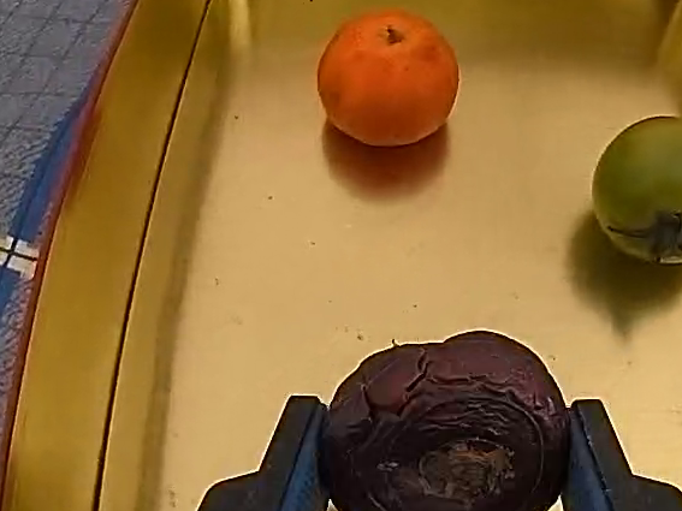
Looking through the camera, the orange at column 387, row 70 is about 18.2 cm away.
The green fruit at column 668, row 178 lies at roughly 16.5 cm from the camera.
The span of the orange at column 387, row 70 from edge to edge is 3.7 cm.
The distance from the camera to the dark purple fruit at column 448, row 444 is 10.3 cm.
